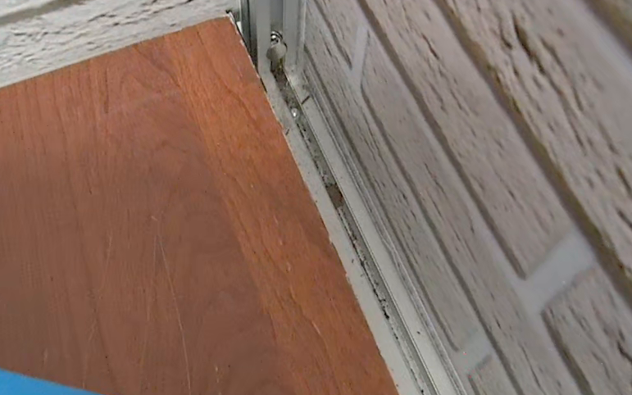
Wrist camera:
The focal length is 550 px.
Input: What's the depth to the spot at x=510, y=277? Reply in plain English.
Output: It's 22.2 cm away.
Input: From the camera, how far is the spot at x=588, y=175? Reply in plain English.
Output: It's about 16.8 cm away.
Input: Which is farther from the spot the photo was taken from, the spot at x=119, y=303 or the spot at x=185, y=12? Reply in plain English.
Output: The spot at x=185, y=12, it's more distant.
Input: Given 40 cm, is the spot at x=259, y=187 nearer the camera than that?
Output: yes
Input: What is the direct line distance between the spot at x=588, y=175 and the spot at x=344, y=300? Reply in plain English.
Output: 12.8 cm or so.
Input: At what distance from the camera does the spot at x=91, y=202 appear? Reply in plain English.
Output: Estimated at 28.3 cm.
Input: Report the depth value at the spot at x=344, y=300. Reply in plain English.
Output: Roughly 26.6 cm.
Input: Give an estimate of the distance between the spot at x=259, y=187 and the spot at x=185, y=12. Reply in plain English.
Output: Close to 14.5 cm.
